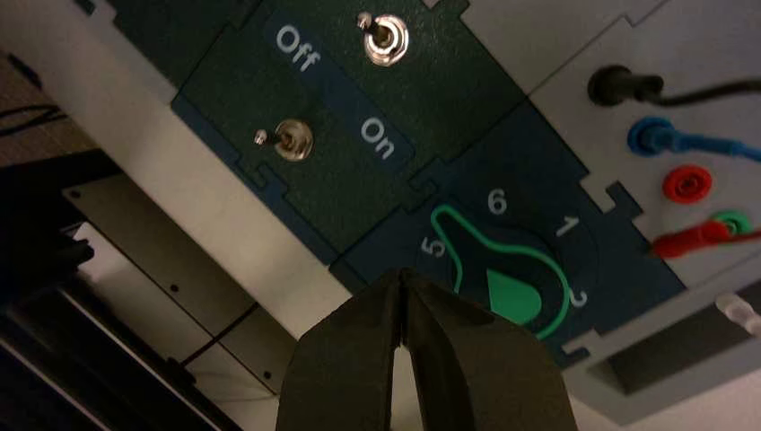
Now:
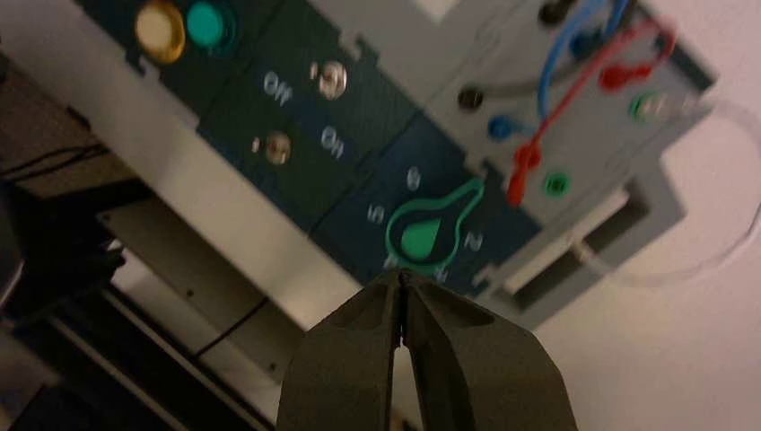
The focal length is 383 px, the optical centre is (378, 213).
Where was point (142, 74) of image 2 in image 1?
[88, 11]
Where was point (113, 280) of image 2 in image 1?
[81, 268]
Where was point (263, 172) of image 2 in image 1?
[268, 177]
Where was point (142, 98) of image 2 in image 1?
[107, 51]
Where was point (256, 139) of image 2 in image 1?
[260, 131]
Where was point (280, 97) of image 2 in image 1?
[301, 61]
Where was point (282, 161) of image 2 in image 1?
[298, 160]
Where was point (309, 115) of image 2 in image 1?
[344, 94]
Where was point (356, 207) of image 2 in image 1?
[404, 236]
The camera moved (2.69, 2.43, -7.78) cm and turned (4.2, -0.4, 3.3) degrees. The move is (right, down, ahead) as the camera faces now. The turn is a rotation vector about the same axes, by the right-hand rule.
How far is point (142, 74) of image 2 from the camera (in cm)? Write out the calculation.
Same point in image 1: (88, 11)
Lens distortion: small
Without the rotation = (88, 11) rotated by (-4.2, 0.4, -3.3) degrees = (92, 63)
Disparity in x = 92 - 142 = -50 px
Pixels from centre = 92 - 378 = -286 px
Depth = (focal length · move right - pixels from centre · move ahead) / disparity = (383 · 2.69 - (-286) · (-7.78)) / (-50) = (1030.27 - 2225.08) / (-50) = -1194.81 / (-50) = 23.9 cm
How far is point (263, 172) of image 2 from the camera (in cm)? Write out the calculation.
Same point in image 1: (268, 177)
Lens distortion: small
Without the rotation = (268, 177) rotated by (-4.2, 0.4, -3.3) degrees = (270, 211)
Disparity in y = 211 - 172 = 39 px
Pixels from centre = 211 - 213 = -2 px
Depth = (focal length · move down - pixels from centre · move ahead) / disparity = (383 · 2.43 - (-2) · (-7.78)) / 39 = (930.69 - 15.56) / 39 = 915.13 / 39 = 23.5 cm
